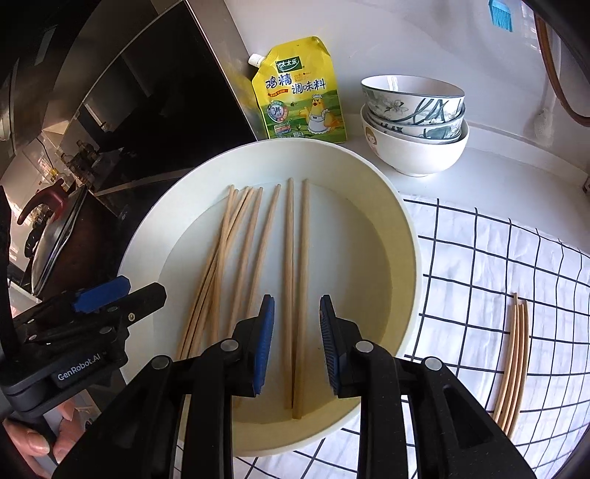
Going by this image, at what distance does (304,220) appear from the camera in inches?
8.92

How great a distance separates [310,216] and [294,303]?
0.301 ft

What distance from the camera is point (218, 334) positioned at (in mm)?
193

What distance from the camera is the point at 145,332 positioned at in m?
0.202

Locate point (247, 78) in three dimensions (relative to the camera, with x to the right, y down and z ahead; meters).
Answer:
(-0.073, -0.257, 0.258)

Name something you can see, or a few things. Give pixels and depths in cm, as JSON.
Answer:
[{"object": "basin", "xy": [409, 236], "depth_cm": 13.4}, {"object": "white checked cloth", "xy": [479, 265], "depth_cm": 17.4}]

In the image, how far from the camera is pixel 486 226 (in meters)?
0.178

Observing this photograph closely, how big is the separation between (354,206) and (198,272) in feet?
0.594

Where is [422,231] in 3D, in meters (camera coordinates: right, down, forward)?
(0.130, -0.020, 0.208)

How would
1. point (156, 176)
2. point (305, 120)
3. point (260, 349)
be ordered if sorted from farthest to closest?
point (156, 176) > point (305, 120) > point (260, 349)

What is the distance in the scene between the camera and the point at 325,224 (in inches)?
8.71

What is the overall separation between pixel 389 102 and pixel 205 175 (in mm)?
222

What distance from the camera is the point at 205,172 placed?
25.0cm

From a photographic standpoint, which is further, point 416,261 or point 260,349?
point 416,261

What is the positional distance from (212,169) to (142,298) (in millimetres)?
183

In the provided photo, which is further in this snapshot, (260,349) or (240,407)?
(240,407)

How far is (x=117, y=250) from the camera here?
0.251 metres

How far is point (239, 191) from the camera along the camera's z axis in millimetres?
280
